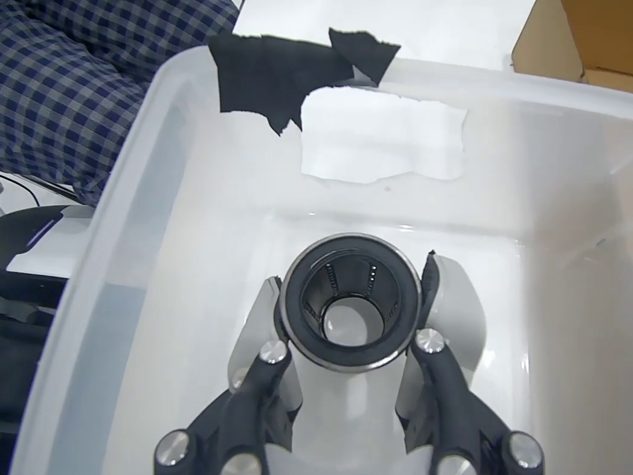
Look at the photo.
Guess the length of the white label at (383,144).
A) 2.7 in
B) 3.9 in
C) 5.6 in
A
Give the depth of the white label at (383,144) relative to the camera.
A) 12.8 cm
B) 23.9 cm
A
